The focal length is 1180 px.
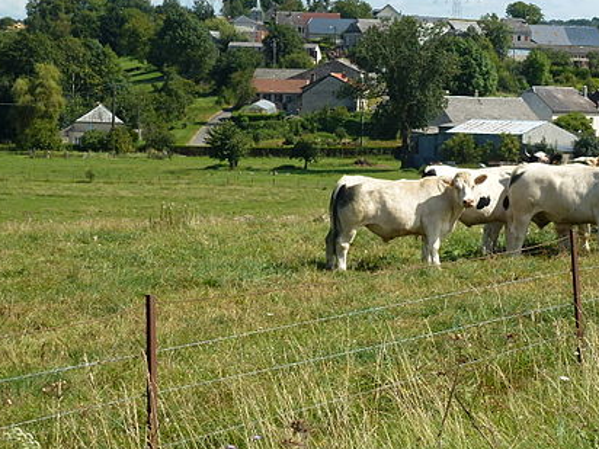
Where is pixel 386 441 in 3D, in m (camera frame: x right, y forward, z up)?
(0.53, 7.20, -1.33)

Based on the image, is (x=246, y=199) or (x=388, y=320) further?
(x=246, y=199)

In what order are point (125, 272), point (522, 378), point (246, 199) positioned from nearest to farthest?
1. point (522, 378)
2. point (125, 272)
3. point (246, 199)

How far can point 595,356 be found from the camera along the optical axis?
821 cm

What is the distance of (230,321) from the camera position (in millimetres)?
14148

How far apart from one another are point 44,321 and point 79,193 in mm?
37643

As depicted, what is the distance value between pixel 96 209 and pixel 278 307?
29.4 metres

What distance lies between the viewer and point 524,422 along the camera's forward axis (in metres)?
7.43

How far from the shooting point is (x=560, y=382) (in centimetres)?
842

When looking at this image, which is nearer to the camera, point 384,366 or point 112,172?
point 384,366

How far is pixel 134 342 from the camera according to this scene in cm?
1346

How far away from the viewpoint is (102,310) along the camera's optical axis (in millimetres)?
16631

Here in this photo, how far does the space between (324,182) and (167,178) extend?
8.96m

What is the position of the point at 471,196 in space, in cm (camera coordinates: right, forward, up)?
(307, 2083, 49)

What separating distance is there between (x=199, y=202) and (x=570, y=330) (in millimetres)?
39566

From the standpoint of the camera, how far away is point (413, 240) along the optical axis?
24.8 meters

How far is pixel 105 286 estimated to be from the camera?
746 inches

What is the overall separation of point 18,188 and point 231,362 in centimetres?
4511

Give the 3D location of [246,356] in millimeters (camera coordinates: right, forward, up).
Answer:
(-528, 11861, -1325)

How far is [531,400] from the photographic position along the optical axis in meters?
8.07

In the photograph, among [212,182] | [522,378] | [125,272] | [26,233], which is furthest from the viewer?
[212,182]

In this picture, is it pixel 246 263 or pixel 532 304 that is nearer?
pixel 532 304

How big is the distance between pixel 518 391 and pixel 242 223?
74.4 feet
